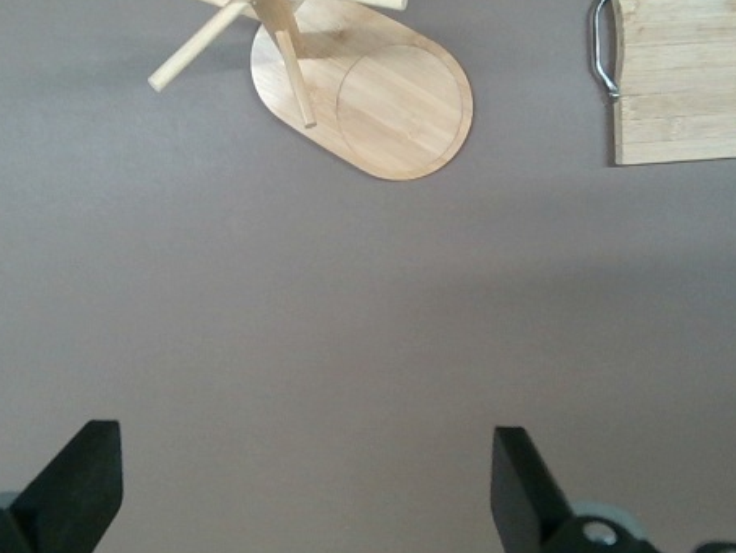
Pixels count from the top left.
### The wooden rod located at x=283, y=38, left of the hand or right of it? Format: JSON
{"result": "left"}

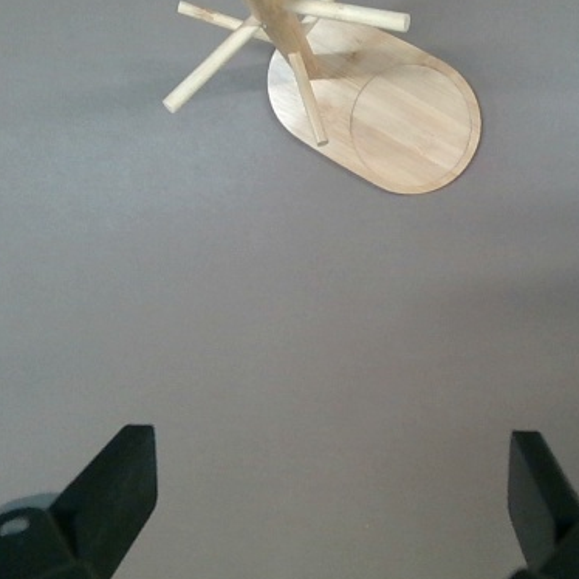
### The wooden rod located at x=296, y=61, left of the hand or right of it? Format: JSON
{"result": "left"}

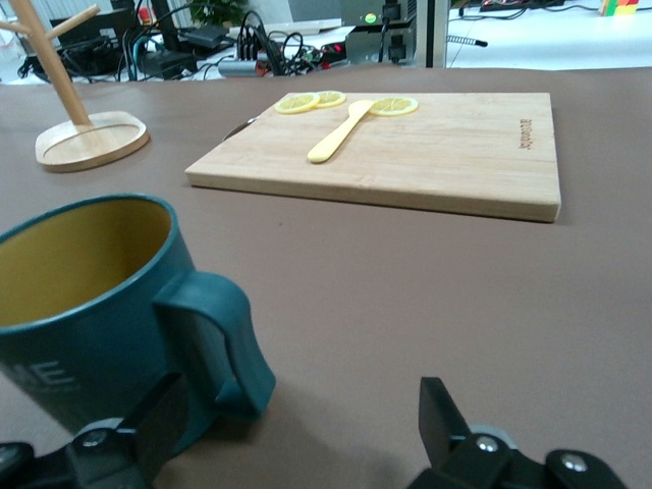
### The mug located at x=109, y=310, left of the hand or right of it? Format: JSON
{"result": "left"}

